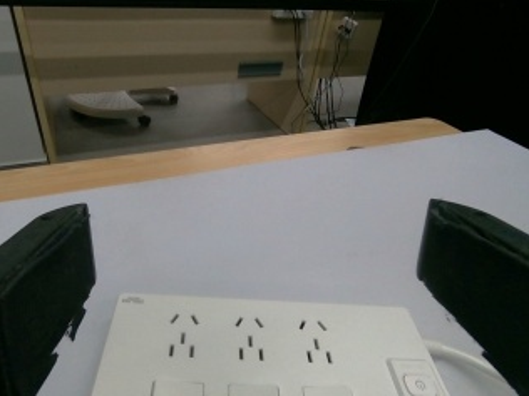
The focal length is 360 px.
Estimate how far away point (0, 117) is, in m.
1.258
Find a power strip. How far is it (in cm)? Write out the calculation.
Position in the image: (195, 346)
Edge pixels: (106, 345), (422, 345)
Size in pixels = 422 - 106 = 316 px
Real size ≈ 21.1 cm
Depth = focal length * real size / size in pixels = 360 * 21.1 / 316 = 24.0 cm
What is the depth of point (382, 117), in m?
1.492
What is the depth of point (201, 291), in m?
0.298
